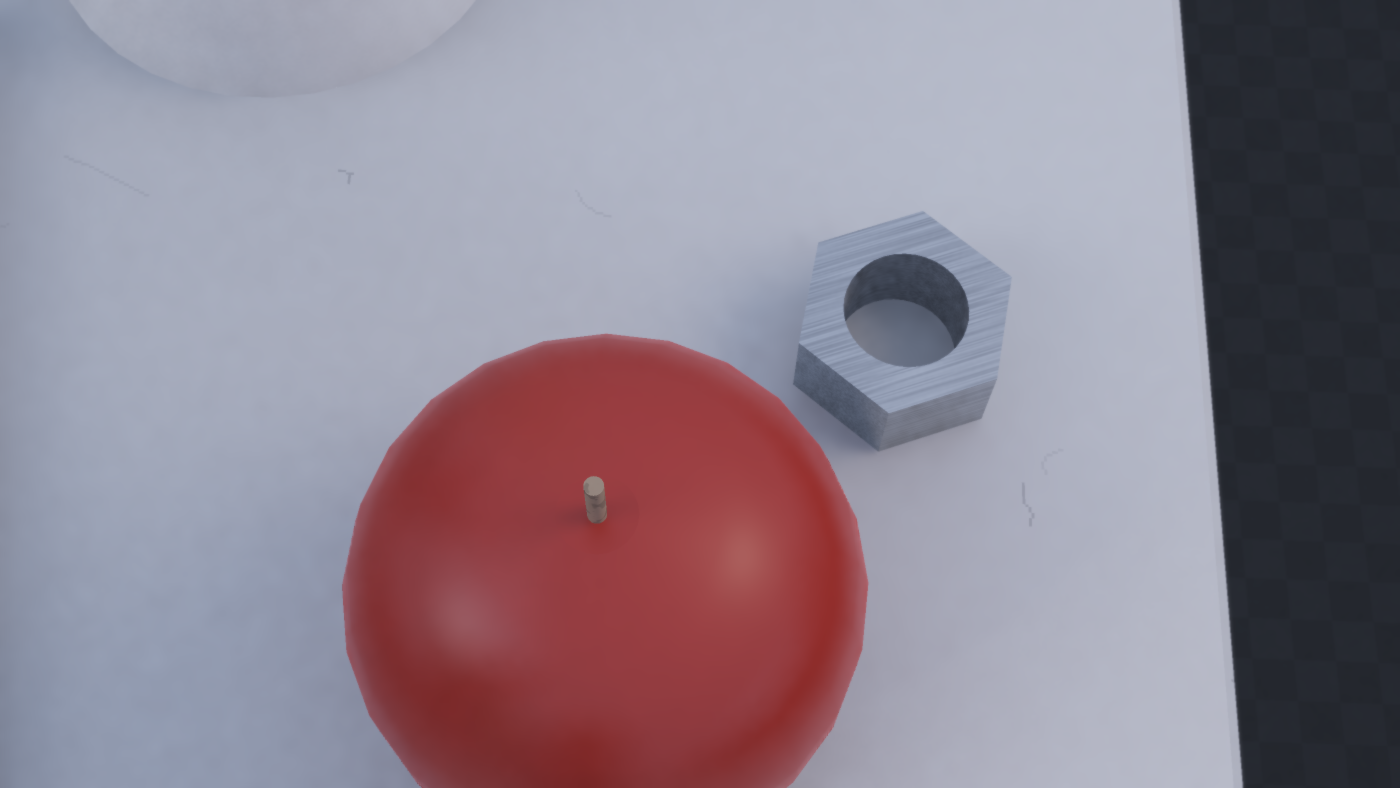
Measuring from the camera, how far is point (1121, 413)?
31.2cm

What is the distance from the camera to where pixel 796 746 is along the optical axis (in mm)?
245

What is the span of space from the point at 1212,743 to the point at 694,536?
0.106 meters

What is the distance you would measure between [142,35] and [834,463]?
14.1 centimetres

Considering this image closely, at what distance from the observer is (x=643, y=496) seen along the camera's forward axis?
23.3 centimetres

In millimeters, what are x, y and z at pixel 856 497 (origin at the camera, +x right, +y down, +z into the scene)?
(26, 17, 306)

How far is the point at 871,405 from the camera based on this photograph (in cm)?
29.6

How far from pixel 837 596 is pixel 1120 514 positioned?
7.9 cm

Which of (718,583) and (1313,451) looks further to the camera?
(1313,451)

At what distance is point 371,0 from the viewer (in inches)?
12.51

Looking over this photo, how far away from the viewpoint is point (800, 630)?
238 mm

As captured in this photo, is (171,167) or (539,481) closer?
(539,481)

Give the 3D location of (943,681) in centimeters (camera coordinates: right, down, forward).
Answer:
(3.8, 4.5, 29.4)

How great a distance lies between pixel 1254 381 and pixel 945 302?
709 millimetres

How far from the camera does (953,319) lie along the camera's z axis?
12.30 inches

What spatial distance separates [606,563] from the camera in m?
0.230

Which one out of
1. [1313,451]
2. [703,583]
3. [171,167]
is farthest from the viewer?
[1313,451]
